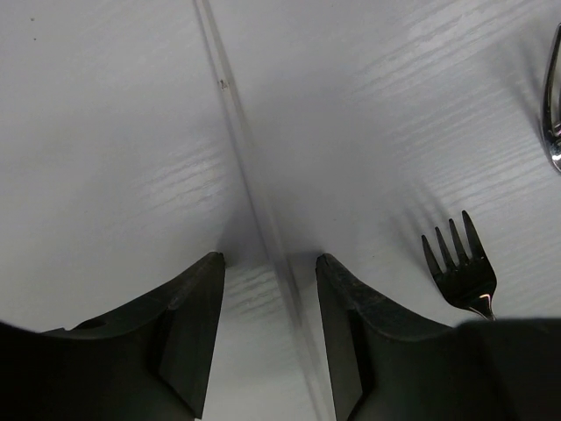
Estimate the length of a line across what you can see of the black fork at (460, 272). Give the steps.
Actual span ≈ 2.3 cm
Edge pixels: (436, 283), (488, 261)
Apparent span = sqrt((488 - 436)^2 + (283 - 261)^2) = 56 px
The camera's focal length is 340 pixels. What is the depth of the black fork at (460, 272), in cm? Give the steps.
Depth = focal length * actual span / apparent span = 340 * 2.3 / 56 = 14.0 cm
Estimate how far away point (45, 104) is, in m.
0.128
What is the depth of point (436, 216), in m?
0.138
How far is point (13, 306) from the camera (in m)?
0.161
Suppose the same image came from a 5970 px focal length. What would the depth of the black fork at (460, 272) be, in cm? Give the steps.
Depth = focal length * actual span / apparent span = 5970 * 2.3 / 56 = 245.2 cm
